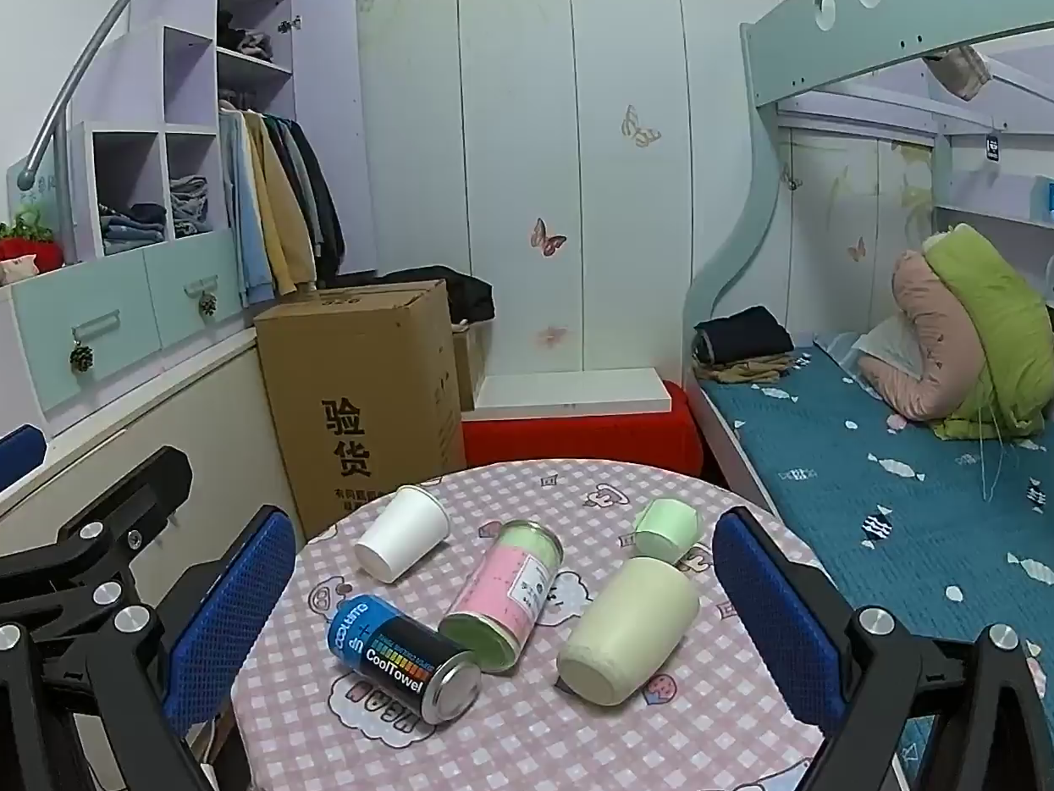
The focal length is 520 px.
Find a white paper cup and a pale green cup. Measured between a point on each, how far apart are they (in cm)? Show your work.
White paper cup: pixel (413, 523), depth: about 49.9 cm
Pale green cup: pixel (667, 527), depth: about 45.9 cm
Difference across the image: about 24.3 cm
Depth difference = 49.9 - 45.9 = 4.0 cm
Distance = sqrt(difference across the image^2 + depth difference^2) = sqrt(24.3^2 + 4.0^2) = 24.6 cm
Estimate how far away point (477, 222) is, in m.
1.776
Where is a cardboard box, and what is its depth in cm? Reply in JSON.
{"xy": [361, 374], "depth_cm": 121.0}
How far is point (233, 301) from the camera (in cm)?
127.9
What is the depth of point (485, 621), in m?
0.353
